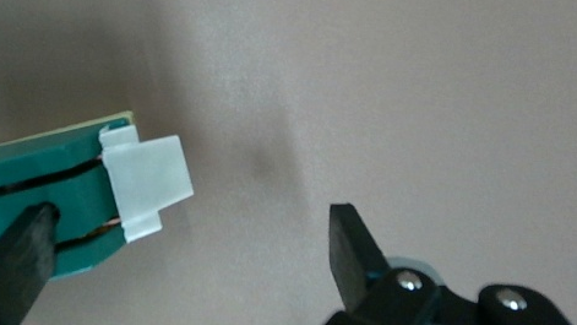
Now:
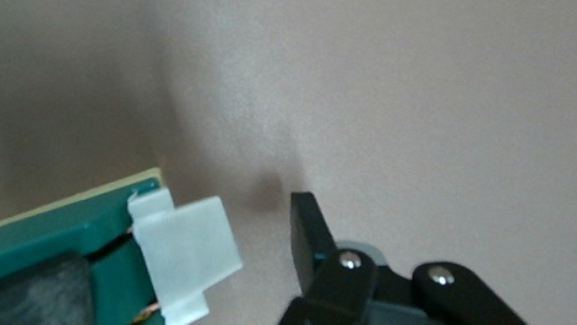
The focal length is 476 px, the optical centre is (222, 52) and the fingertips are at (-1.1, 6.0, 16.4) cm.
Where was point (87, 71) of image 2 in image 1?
[74, 24]
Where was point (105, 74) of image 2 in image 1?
[90, 27]
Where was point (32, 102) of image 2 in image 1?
[24, 48]
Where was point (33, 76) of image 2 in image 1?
[26, 25]
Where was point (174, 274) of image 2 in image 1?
[134, 195]
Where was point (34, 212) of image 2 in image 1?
[21, 140]
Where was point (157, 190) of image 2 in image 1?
[125, 126]
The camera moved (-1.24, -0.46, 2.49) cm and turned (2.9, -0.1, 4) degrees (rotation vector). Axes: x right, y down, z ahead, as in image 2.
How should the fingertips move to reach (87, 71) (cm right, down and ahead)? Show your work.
In image 1: (74, 24)
Lens distortion: small
Corrected for the turn = (74, 24) rotated by (-2.9, 0.1, -4) degrees = (74, 58)
Disparity in x = 74 − 87 = -13 px
Pixels from centre = 74 − 222 = -148 px
Depth = (focal length × move right − pixels from centre × move ahead) ÷ disparity = (476 × (-1.24) − (-148) × 2.49) ÷ (-13) = (-590.24 − (-368.52)) ÷ (-13) = -221.72 ÷ (-13) = 17.1 cm
Right of the camera = (x − centre x) × depth ÷ focal length = (87 − 222) × 17.1 ÷ 476 = -4.8 cm
Down from the camera = (y − centre y) × depth ÷ focal length = (71 − 52) × 17.1 ÷ 476 = 0.7 cm
Offset = (right, down, depth) − fingertips = (-4.8, 0.7, 17.1) − (-1.1, 6.0, 16.4) = (-3.7, -5.3, 0.7) cm
If I closed now, would that point be between the fingertips? no
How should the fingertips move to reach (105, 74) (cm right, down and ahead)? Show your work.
In image 1: (90, 27)
Lens distortion: small
Corrected for the turn = (90, 27) rotated by (-2.9, 0.1, -4) degrees = (90, 60)
Disparity in x = 90 − 105 = -15 px
Pixels from centre = 90 − 222 = -132 px
Depth = (focal length × move right − pixels from centre × move ahead) ÷ disparity = (476 × (-1.24) − (-132) × 2.49) ÷ (-15) = (-590.24 − (-328.68)) ÷ (-15) = -261.56 ÷ (-15) = 17.4 cm
Right of the camera = (x − centre x) × depth ÷ focal length = (105 − 222) × 17.4 ÷ 476 = -4.3 cm
Down from the camera = (y − centre y) × depth ÷ focal length = (74 − 52) × 17.4 ÷ 476 = 0.8 cm
Offset = (right, down, depth) − fingertips = (-4.3, 0.8, 17.4) − (-1.1, 6.0, 16.4) = (-3.2, -5.2, 1.0) cm
If I closed now, would that point be between the fingertips? no
